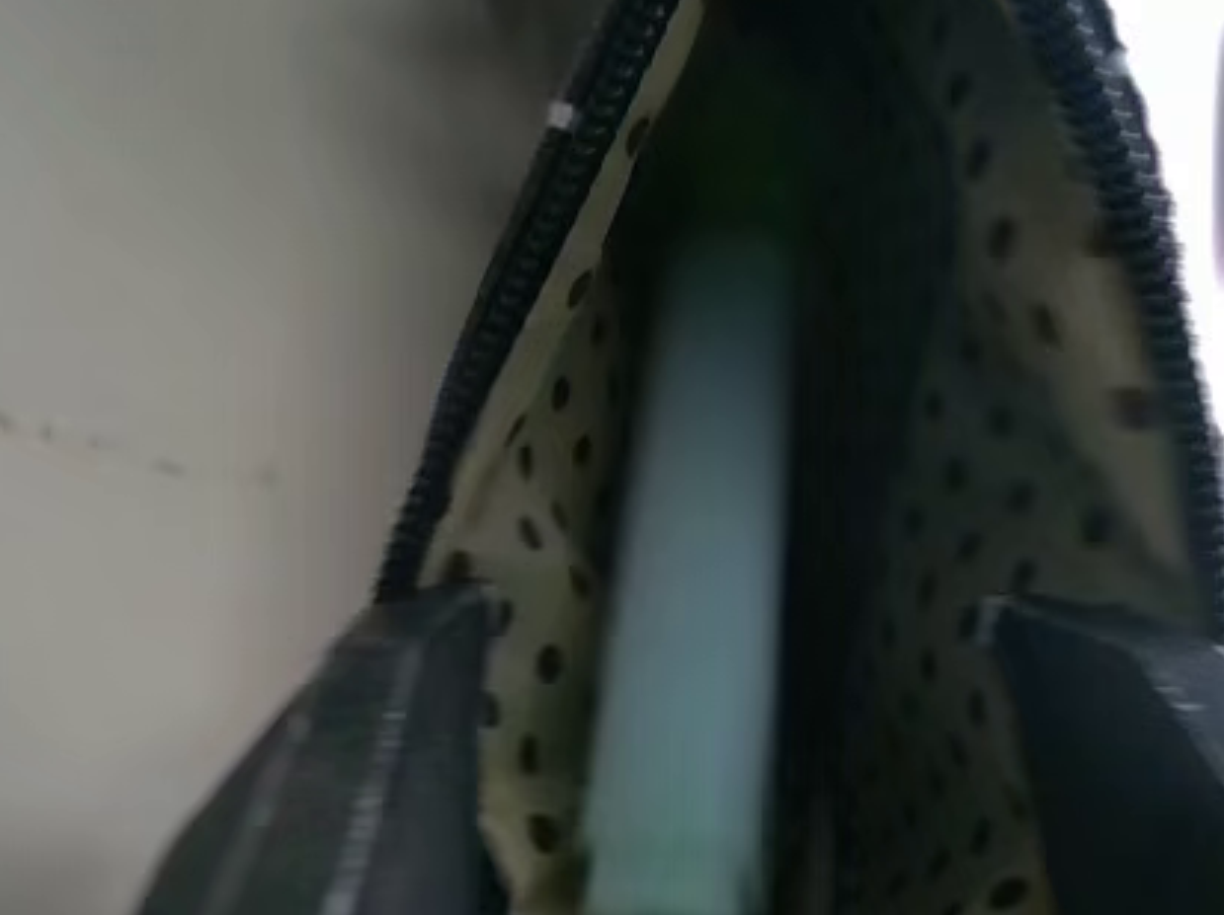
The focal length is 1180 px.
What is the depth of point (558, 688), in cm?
11.9
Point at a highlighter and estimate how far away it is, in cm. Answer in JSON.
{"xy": [715, 433], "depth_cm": 13.1}
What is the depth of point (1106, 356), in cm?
10.3
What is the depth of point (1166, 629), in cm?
8.7
